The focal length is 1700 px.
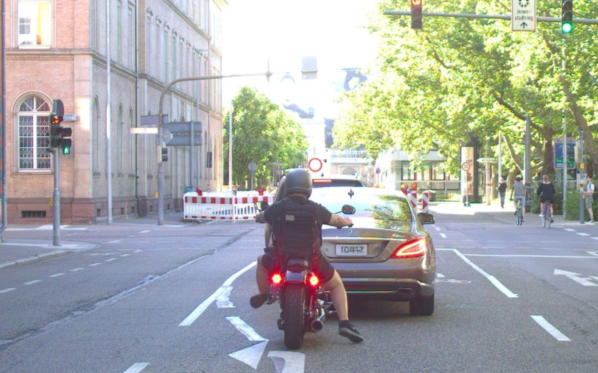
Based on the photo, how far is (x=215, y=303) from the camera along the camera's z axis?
2112 cm

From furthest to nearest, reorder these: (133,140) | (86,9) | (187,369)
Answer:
(133,140) > (86,9) > (187,369)

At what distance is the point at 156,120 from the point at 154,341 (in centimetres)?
5546

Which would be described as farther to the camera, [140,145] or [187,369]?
[140,145]

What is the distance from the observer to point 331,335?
1479 cm

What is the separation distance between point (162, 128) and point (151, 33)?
9309 millimetres

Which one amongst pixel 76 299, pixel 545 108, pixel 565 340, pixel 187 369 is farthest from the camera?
pixel 545 108

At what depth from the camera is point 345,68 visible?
205ft

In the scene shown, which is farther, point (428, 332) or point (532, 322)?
point (532, 322)

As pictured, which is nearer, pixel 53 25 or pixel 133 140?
pixel 53 25

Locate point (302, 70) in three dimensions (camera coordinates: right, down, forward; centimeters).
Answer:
(12, -423, 6242)

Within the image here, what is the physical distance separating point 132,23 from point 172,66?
993cm

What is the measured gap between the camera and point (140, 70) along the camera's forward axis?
2665 inches

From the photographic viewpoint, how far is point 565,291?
2381cm

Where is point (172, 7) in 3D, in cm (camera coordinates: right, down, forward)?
(-562, -796, 7609)

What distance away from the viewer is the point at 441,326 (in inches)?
702

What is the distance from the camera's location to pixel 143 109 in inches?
2714

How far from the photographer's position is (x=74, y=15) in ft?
194

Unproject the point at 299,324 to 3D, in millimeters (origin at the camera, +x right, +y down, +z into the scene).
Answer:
(-1, 1263, 15575)

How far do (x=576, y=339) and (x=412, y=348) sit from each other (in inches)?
74.6

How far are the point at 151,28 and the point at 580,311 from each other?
5262cm

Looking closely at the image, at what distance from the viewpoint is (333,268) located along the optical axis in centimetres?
1537

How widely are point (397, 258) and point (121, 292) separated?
6940 mm
